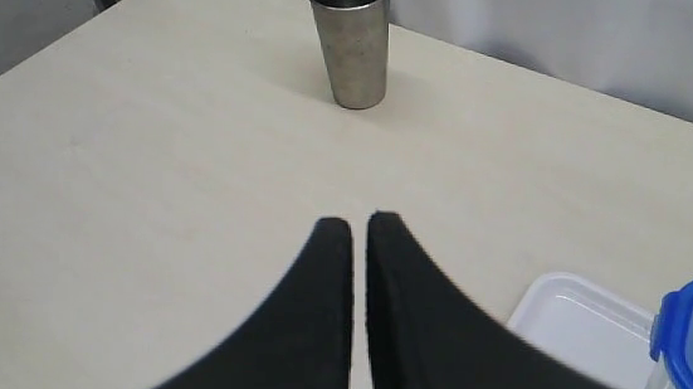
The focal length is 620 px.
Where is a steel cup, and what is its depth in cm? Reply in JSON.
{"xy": [352, 33], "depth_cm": 63.6}
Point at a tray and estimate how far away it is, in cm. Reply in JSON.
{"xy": [575, 324], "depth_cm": 50.2}
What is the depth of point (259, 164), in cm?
66.8
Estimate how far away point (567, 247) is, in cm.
55.8
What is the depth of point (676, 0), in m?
0.605
